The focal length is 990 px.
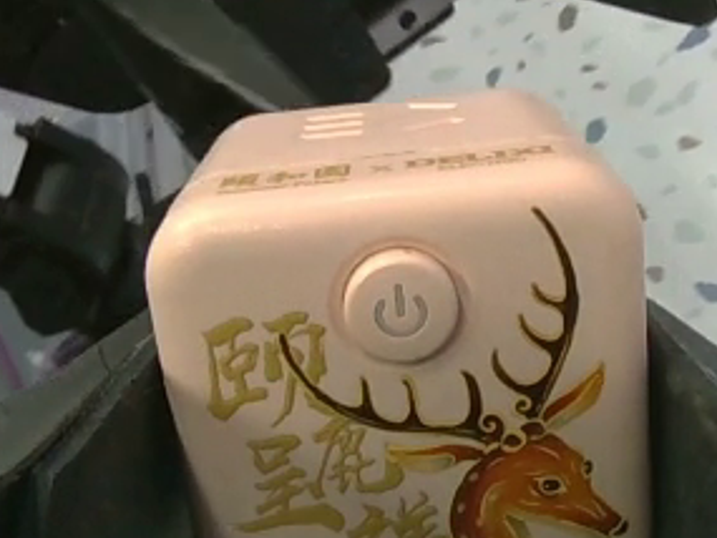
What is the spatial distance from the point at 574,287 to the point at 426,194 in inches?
0.77

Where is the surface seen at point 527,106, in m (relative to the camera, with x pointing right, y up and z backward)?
(0.023, 0.022, -0.131)

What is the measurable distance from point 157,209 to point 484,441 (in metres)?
0.583

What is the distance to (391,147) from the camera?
117 mm

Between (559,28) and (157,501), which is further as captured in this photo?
(559,28)

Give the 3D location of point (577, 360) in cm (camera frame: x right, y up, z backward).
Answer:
(2.5, -1.0, -11.0)

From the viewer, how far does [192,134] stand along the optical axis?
10.08 inches

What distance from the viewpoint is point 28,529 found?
83mm

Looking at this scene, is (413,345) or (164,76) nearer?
(413,345)

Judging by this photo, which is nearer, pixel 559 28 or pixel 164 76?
pixel 164 76

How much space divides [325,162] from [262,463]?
0.035 m

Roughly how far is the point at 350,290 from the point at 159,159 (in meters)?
0.630

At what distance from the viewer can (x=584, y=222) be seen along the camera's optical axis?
4.17 inches

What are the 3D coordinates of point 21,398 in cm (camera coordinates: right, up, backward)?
(-3.4, -1.3, -10.5)

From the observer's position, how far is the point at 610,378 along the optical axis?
4.38 inches

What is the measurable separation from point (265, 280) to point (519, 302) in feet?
0.091

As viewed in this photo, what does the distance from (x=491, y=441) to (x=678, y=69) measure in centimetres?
43.9

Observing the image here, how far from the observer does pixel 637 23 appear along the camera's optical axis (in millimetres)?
535

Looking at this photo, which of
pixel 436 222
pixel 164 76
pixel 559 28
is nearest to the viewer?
pixel 436 222

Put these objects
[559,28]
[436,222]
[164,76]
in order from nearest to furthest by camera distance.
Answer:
1. [436,222]
2. [164,76]
3. [559,28]

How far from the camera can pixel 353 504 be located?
0.374 feet

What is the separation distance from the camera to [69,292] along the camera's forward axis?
0.512m

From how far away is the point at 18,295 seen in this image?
0.513 metres
